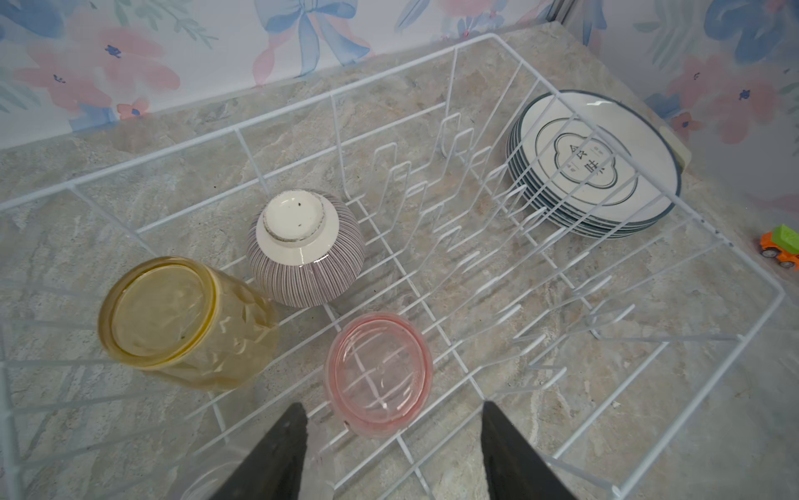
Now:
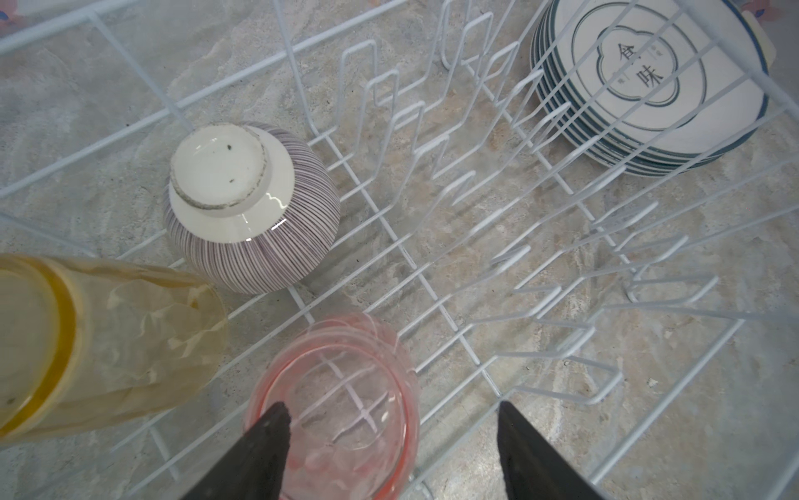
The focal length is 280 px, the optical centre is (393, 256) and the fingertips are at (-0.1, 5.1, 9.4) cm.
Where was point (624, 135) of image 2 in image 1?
[573, 206]
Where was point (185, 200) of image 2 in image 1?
[271, 234]
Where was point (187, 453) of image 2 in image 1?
[238, 427]
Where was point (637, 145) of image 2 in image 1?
[582, 214]
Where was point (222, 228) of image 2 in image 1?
[290, 255]
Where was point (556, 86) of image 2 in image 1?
[523, 171]
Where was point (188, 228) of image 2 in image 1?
[266, 254]
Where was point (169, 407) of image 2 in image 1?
[231, 387]
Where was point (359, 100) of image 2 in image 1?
[380, 176]
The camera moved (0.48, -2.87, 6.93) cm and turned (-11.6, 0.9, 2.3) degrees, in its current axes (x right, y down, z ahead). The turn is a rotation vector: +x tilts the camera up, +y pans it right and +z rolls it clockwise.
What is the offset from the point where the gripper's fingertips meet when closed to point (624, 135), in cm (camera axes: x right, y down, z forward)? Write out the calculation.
Same point in image 1: (573, 206)
Lens distortion: small
With the camera's turn undone = (573, 206) rotated by (11.6, -0.9, -2.3) degrees = (574, 138)
Shift in x = 574 - 624 = -50 px
Pixels from centre = 574 - 393 = 181 px
Depth = (focal length * move right - pixels from centre * move ahead) / shift = (280 * 0.48 - 181 * 6.93) / (-50) = (134.4 - 1254.33) / (-50) = -1119.93 / (-50) = 22.4 cm
Right of the camera ~ 18.6 cm
Down from the camera ~ -9.1 cm
From the fingertips = (right, down, depth) - fingertips = (18.6, -9.1, 22.4) - (-0.1, 5.1, 9.4) = (18.7, -14.2, 13.0) cm
Between the fingers? no
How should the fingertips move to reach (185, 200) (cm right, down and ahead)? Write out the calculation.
Same point in image 1: (271, 234)
Lens distortion: small
With the camera's turn undone = (271, 234) rotated by (11.6, -0.9, -2.3) degrees = (259, 180)
Shift in x = 259 - 185 = 74 px
Pixels from centre = 259 - 393 = -134 px
Depth = (focal length * move right - pixels from centre * move ahead) / shift = (280 * 0.48 - (-134) * 6.93) / 74 = (134.4 - (-928.62)) / 74 = 1063.02 / 74 = 14.4 cm
Right of the camera ~ -10.7 cm
Down from the camera ~ -2.7 cm
From the fingertips = (right, down, depth) - fingertips = (-10.7, -2.7, 14.4) - (-0.1, 5.1, 9.4) = (-10.6, -7.8, 5.0) cm
Between the fingers? no
